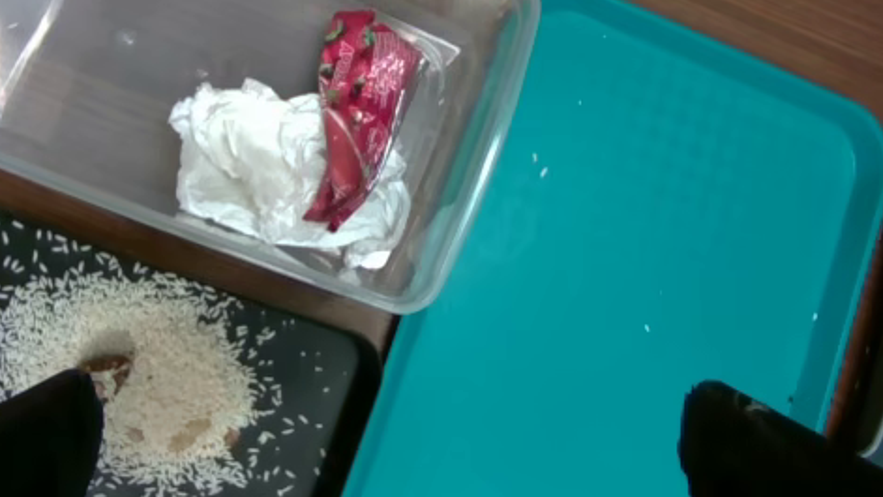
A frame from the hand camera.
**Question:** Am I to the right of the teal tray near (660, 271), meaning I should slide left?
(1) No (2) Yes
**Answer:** (1) No

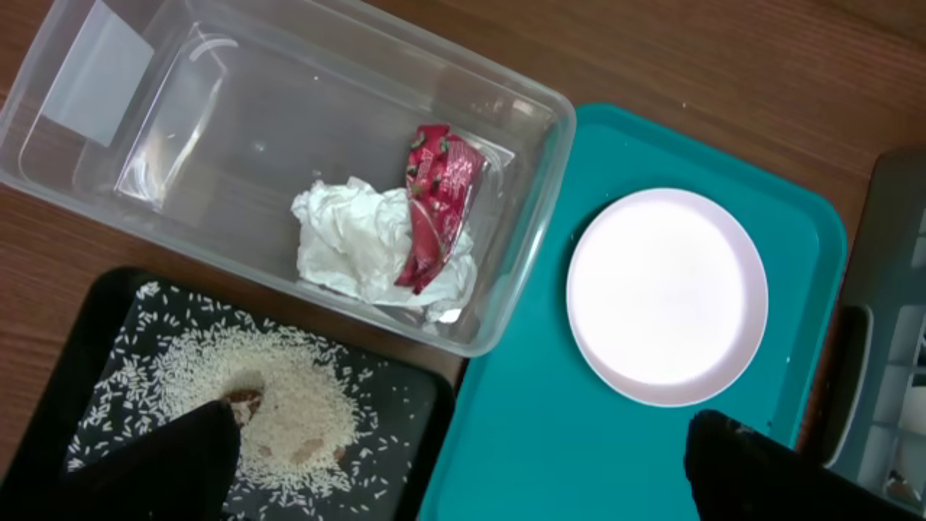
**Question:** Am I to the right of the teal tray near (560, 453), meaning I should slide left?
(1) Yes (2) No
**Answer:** (2) No

